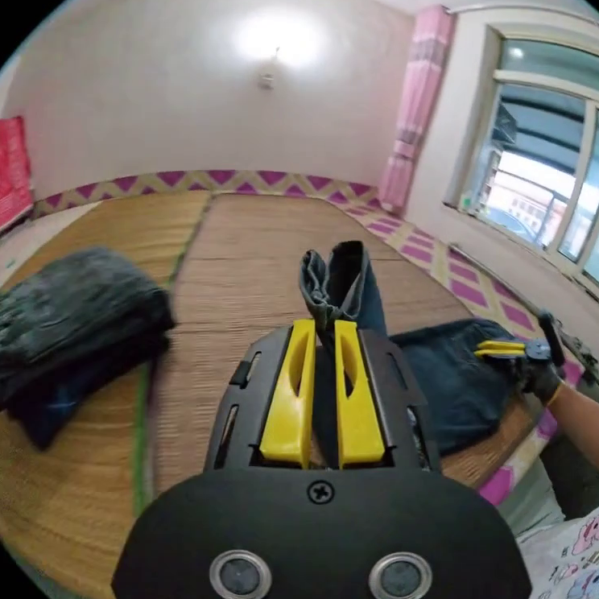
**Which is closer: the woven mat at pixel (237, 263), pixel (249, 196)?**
I'd say the woven mat at pixel (237, 263).

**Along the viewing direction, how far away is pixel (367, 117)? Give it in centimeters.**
It's 159.9 centimeters away.

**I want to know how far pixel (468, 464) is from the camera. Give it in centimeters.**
Maybe 28.4 centimeters.

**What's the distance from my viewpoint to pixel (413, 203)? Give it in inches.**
About 69.5 inches.

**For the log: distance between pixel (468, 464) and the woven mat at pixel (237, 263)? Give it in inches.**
My estimate is 35.0 inches.

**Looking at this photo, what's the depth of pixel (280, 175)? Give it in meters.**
About 1.867 meters from the camera.

